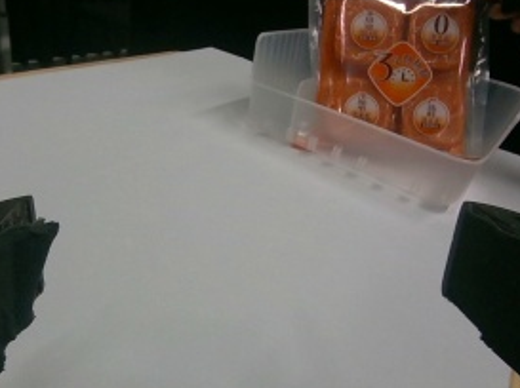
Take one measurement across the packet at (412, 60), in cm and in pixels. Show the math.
Physical size ≈ 15.9 cm
Opposite edges: (311, 51), (486, 67)
Size in the image = √((486 - 311)² + (67 - 51)²) = 176 px
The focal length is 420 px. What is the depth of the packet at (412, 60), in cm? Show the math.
Depth = focal length · physical size / size in the image = 420 · 15.9 / 176 = 37.9 cm
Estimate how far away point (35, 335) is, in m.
0.195
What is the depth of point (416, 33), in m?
0.380
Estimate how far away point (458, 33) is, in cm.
36.8
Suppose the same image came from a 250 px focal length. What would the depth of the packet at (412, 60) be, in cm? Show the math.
Depth = focal length · physical size / size in the image = 250 · 15.9 / 176 = 22.6 cm
